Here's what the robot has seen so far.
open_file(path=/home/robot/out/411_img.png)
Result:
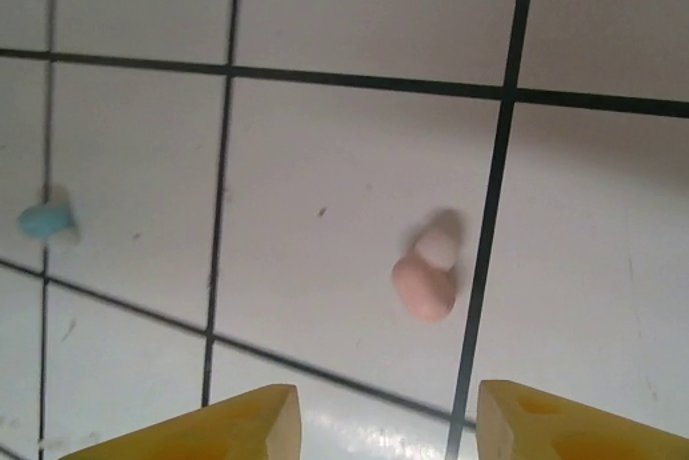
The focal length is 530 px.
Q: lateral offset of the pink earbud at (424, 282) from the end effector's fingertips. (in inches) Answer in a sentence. The left/right displacement of the pink earbud at (424, 282) relative to the tool tip is 0.4 inches to the right.
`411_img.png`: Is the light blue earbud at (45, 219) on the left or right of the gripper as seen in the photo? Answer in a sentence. To bring the tool in line with the light blue earbud at (45, 219), nudge it left.
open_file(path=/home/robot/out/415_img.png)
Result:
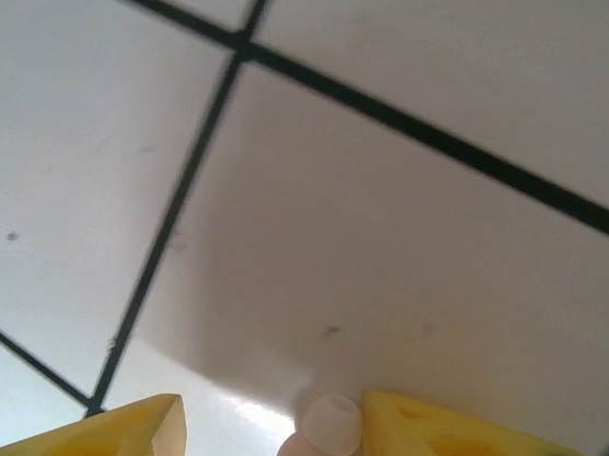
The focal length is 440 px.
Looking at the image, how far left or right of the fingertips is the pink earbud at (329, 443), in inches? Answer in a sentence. The lateral move that lines the hand up with the pink earbud at (329, 443) is 0.5 inches to the right.
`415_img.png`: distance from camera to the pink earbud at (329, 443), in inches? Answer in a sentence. The pink earbud at (329, 443) has a depth from the camera of 3.5 inches.
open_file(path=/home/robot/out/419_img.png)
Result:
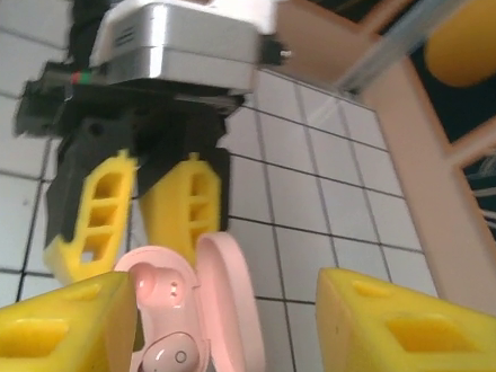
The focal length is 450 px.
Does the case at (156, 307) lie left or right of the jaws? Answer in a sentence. To center on the case at (156, 307), the arm must translate left.
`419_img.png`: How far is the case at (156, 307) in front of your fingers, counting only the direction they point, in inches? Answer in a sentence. Along the tool axis, the case at (156, 307) sits beyond the tool tip by 2.2 inches.
